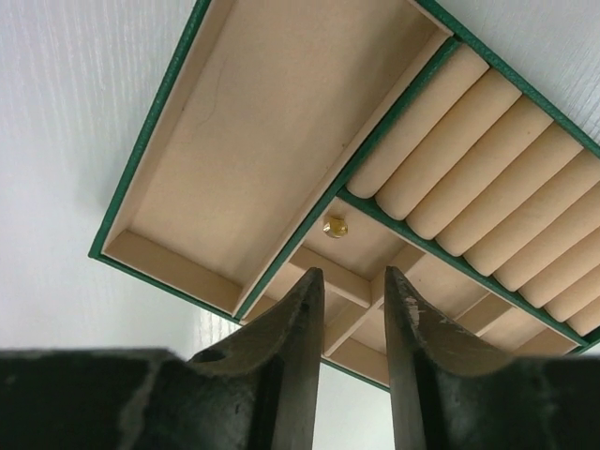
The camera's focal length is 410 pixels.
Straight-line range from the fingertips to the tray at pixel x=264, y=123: 67 mm.
